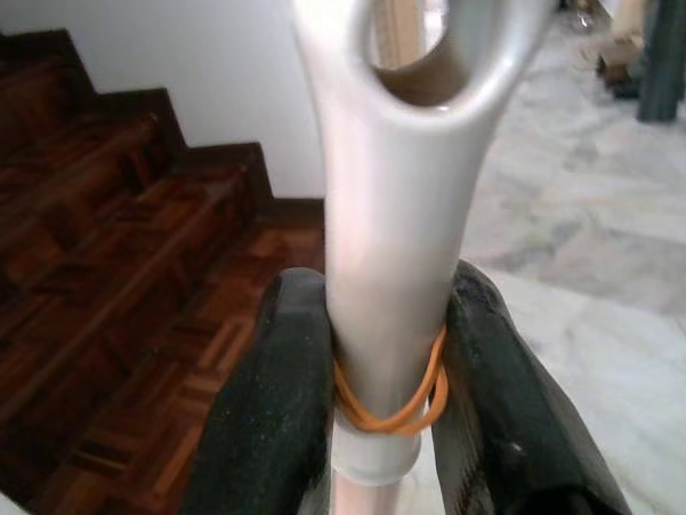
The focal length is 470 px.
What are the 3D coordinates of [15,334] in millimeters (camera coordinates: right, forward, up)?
(-594, 845, -139)

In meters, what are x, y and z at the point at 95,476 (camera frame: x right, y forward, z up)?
(-0.422, 0.791, -0.374)

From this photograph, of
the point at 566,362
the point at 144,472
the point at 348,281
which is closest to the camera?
the point at 348,281

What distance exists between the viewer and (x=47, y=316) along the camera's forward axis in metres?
0.864

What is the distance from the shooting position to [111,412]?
2.824 ft

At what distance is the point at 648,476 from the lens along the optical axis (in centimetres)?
80.3

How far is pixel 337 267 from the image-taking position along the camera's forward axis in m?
0.068

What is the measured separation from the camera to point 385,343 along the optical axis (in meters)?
0.072

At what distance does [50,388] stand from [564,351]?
0.999 m

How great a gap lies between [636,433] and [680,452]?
0.070 m

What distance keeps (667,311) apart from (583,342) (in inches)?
8.39

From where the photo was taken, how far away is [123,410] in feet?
2.819

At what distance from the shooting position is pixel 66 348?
80.9 centimetres

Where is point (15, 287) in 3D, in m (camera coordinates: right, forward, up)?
(-0.644, 0.917, -0.058)

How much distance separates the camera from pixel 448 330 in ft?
0.257

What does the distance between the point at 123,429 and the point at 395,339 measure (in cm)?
91.1

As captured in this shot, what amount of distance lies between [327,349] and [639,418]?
1.016m

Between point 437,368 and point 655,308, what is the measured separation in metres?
1.203

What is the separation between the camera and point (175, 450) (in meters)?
0.793

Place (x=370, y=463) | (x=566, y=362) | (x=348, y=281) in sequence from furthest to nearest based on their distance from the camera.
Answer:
1. (x=566, y=362)
2. (x=370, y=463)
3. (x=348, y=281)

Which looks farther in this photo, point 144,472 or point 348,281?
point 144,472

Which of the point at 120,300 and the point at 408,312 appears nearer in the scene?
the point at 408,312
